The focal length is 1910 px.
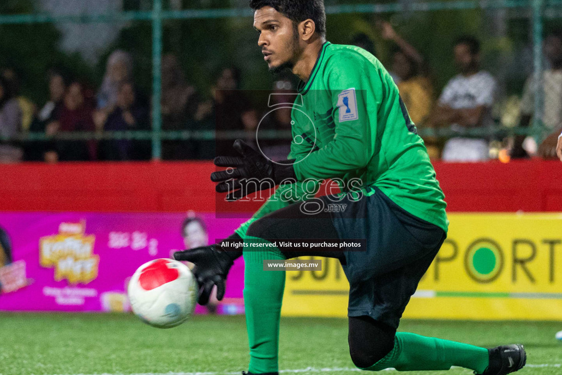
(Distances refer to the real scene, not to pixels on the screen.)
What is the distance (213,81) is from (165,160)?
29.7 m

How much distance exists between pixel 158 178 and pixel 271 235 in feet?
33.3

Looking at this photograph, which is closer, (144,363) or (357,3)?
(144,363)

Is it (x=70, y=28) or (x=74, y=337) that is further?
(x=70, y=28)

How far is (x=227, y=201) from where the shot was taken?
14550 millimetres

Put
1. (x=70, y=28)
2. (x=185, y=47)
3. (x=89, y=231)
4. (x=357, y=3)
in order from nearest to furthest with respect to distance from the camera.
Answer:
1. (x=89, y=231)
2. (x=70, y=28)
3. (x=185, y=47)
4. (x=357, y=3)

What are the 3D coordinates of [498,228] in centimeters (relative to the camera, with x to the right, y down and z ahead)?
(165, 31, 1450)

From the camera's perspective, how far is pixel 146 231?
15.4 meters

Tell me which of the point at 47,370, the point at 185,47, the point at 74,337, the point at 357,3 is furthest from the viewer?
the point at 357,3

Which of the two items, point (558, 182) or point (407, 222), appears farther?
point (558, 182)

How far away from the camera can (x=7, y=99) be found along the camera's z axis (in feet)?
62.5

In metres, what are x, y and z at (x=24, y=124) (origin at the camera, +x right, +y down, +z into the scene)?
(-2.62, -0.64, 19.48)

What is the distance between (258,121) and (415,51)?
1633 millimetres

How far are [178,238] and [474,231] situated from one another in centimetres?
241

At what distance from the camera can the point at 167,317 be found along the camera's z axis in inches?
288

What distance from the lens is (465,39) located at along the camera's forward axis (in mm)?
17159

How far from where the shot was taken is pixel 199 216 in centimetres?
1534

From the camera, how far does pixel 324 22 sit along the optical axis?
7680 millimetres

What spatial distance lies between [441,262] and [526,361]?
4.47 m

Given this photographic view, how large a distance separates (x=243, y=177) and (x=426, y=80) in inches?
419

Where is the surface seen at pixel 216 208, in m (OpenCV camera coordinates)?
(-0.55, 0.18, 16.38)

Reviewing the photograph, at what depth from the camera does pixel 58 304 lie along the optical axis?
1549cm

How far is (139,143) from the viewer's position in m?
17.4
